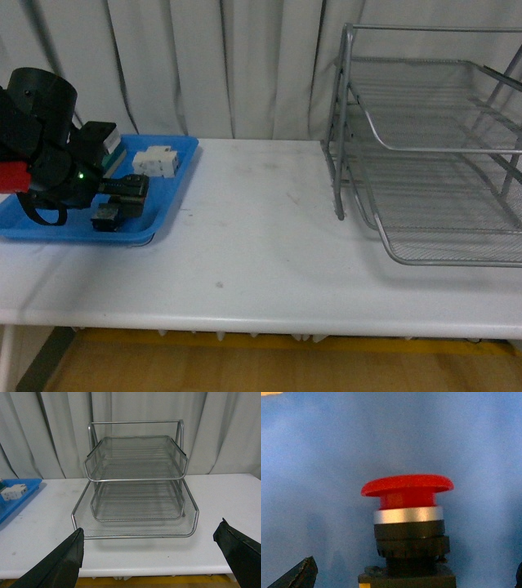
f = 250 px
By what amount is the spot at pixel (268, 463) deeper than the button located at (408, 511) (centimeters)? No need to be exact. Don't use digits.
Answer: Four centimetres.
Of the spot at pixel (319, 498) and the spot at pixel (306, 581), which lies nearer to the camera?
Answer: The spot at pixel (306, 581).
depth of the spot at pixel (471, 420)
Answer in centimeters. No need to be exact. Don't use digits.
Answer: Thirteen centimetres.
